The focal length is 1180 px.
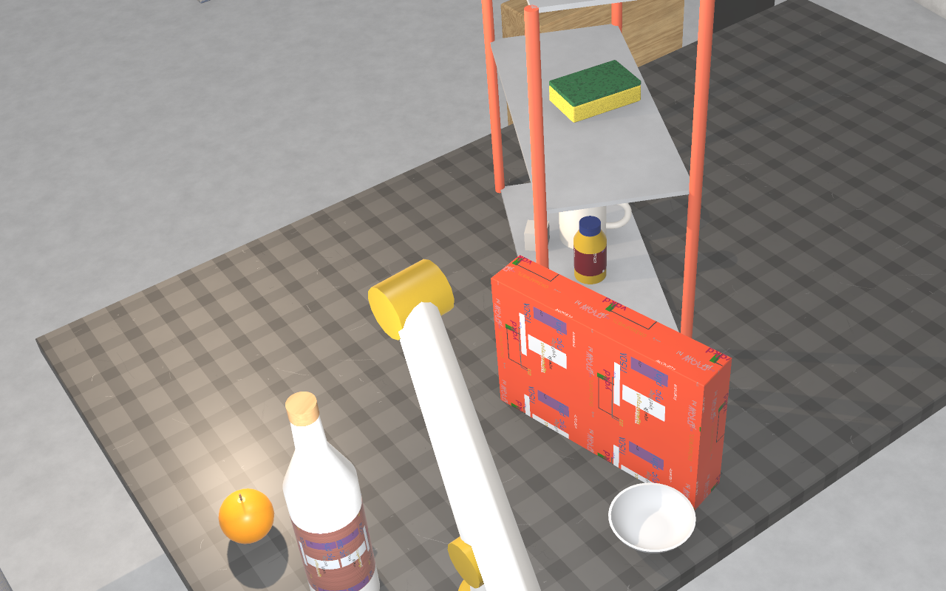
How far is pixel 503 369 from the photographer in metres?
1.478

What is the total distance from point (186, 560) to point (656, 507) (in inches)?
21.53

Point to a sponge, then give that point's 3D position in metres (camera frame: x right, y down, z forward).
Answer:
(594,91), at (0.155, -0.261, 1.513)

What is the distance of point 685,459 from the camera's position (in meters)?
1.324

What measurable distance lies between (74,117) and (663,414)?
3091 millimetres

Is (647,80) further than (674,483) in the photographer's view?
Yes

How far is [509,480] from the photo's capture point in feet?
4.666

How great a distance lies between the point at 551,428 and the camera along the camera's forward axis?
147.8 centimetres

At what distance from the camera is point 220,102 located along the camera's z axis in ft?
12.800

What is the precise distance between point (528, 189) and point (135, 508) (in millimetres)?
1302

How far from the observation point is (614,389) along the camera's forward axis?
1.342 m

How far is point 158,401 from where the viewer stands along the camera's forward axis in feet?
5.140

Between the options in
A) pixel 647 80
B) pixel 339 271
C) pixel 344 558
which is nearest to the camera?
pixel 344 558

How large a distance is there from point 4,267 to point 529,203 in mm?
2042

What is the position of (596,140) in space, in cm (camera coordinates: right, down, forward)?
(15.5, -19.4, 148.2)

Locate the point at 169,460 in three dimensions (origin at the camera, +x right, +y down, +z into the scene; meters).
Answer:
(-0.381, 0.207, 1.486)

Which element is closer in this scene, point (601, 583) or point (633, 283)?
point (601, 583)

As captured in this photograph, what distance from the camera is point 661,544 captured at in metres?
1.330
